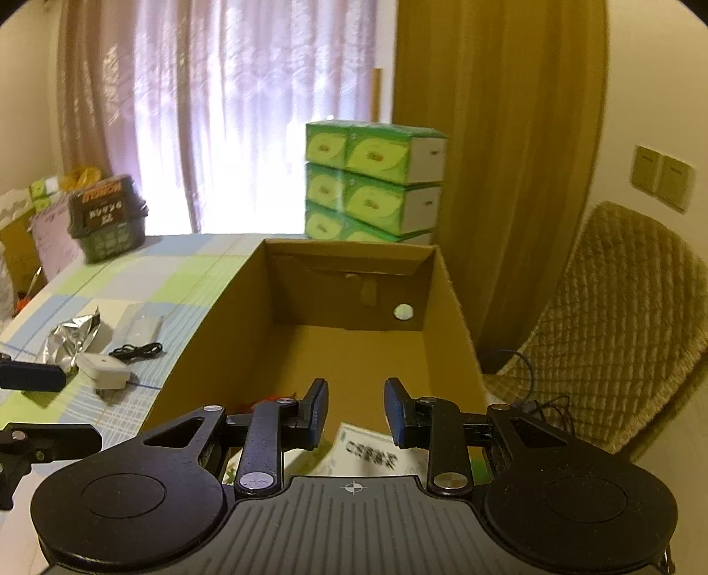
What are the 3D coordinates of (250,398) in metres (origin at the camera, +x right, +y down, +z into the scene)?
(-0.113, 0.102, 0.345)

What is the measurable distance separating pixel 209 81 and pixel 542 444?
167.6 centimetres

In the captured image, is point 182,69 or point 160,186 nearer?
point 182,69

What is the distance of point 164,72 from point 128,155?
19.21 inches

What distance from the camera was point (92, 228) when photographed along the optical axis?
1.793ft

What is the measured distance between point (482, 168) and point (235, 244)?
0.556m

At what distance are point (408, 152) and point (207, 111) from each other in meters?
1.306

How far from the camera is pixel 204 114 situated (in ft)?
4.085

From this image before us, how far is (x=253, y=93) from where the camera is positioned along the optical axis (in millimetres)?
1231

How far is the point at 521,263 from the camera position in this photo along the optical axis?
75.6 centimetres

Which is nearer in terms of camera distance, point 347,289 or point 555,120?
point 347,289

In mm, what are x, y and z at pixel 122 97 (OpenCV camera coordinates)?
(-1180, -1072, 1132)

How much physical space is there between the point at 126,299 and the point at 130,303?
2.0 cm

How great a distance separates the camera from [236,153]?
4.574ft

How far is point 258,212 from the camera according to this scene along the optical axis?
1.586m

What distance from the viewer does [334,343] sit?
1.410 ft

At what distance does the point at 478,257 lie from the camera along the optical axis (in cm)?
74.8

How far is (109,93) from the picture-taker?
1109 mm

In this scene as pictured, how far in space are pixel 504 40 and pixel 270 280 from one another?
65.4cm

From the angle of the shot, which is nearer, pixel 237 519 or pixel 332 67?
pixel 237 519

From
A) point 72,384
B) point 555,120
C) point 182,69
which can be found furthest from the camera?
point 182,69

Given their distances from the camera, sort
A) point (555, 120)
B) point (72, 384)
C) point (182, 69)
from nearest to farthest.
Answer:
point (72, 384)
point (555, 120)
point (182, 69)

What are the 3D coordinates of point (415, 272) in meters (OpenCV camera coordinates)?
(0.075, -0.041, 0.395)
